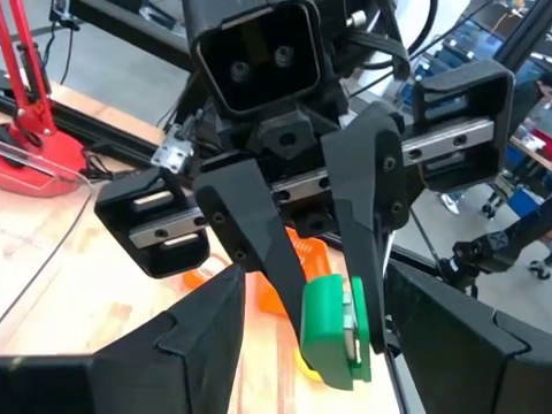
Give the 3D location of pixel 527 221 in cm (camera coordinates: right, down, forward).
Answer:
(51.5, 3.0, 75.1)

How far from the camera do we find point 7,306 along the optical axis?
362 millimetres

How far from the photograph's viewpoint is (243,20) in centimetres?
13.2

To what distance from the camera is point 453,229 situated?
3.547 meters

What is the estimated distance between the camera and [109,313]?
406mm

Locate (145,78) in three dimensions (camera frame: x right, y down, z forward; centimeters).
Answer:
(-105.1, -103.3, 301.2)

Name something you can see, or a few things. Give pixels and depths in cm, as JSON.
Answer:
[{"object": "green stapler", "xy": [324, 334], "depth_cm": 8.7}]

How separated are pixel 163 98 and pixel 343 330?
3.049 meters

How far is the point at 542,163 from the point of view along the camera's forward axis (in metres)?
3.612

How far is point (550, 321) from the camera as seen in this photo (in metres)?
2.996

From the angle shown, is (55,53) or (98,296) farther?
(55,53)

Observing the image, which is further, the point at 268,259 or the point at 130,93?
the point at 130,93

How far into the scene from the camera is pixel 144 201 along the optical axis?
0.572 ft

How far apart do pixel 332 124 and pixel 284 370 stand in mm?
375

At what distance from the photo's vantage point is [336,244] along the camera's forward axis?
74.5cm

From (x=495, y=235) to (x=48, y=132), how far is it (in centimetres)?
83.7

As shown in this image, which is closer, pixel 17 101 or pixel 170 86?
pixel 17 101

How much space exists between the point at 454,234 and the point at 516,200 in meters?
0.956
